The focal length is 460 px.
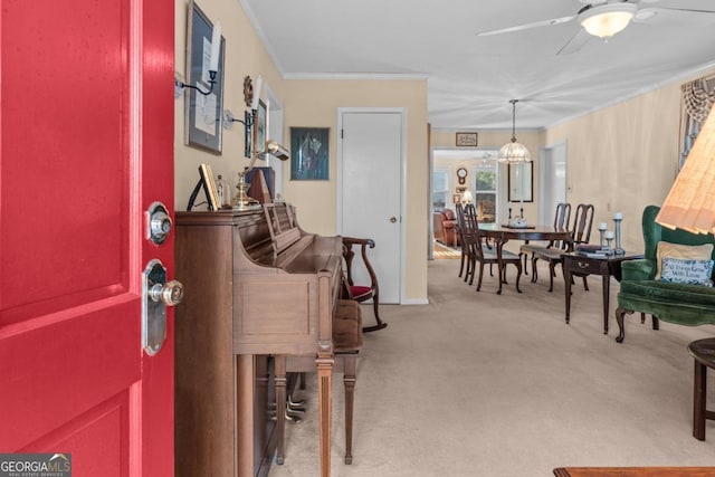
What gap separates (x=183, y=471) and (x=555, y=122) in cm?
790

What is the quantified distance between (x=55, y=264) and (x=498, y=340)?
3495 mm

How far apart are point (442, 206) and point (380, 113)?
9248 mm

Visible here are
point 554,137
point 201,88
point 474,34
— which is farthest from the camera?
point 554,137

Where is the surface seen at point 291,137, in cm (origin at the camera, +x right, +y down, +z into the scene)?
(-72, -108, 495)

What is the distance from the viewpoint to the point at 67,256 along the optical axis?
62 cm

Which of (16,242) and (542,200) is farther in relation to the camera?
(542,200)

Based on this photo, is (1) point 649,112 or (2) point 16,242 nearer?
(2) point 16,242

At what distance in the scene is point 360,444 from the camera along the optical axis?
6.75 feet

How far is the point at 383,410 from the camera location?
2.39 metres

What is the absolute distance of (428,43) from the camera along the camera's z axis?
3.96 m

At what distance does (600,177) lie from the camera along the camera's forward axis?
663 cm

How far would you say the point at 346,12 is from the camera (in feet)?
11.0

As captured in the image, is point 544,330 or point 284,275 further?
point 544,330

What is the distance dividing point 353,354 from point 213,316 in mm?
635

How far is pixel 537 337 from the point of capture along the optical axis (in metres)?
3.71

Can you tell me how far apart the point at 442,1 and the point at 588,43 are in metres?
1.67

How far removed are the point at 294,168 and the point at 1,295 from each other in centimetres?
454

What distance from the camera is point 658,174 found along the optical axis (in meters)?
5.37

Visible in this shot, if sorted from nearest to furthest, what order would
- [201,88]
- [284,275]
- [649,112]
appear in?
[284,275] → [201,88] → [649,112]

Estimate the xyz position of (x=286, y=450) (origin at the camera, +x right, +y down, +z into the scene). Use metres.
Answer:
(-0.31, 0.93, 2.02)

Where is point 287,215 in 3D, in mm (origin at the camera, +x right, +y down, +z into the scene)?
(-399, -134, 2625)

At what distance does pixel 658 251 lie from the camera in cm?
362
